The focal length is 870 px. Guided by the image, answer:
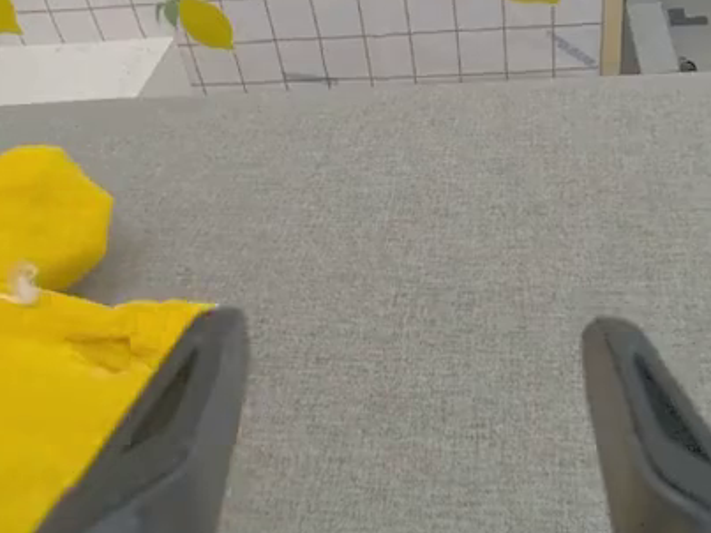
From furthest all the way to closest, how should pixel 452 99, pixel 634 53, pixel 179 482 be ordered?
1. pixel 634 53
2. pixel 452 99
3. pixel 179 482

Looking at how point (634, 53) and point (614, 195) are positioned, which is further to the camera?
point (634, 53)

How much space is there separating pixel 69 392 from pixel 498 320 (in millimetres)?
126

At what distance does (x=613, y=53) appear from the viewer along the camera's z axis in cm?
87.9

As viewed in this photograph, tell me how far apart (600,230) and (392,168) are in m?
0.090

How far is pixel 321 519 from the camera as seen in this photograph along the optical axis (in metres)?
0.228

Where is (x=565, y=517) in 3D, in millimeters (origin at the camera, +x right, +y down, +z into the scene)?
(53, 63, 218)

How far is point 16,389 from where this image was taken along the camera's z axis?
22.7 cm

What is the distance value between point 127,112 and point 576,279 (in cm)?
24.4

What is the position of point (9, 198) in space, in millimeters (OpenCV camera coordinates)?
(-109, -22, 279)

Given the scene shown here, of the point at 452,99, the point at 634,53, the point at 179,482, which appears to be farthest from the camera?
the point at 634,53

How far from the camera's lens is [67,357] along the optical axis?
24.1 cm

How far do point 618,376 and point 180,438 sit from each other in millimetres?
49

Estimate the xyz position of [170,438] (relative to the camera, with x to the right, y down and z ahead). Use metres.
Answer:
(-0.019, 0.018, 0.092)

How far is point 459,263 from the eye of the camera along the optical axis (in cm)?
29.2

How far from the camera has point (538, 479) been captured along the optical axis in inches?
8.92

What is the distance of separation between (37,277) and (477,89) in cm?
21.0

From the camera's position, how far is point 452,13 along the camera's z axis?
88.3 centimetres

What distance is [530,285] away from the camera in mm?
280

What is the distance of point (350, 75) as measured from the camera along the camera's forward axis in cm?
94.9

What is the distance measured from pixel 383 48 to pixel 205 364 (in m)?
0.862

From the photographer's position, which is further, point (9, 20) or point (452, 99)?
point (9, 20)
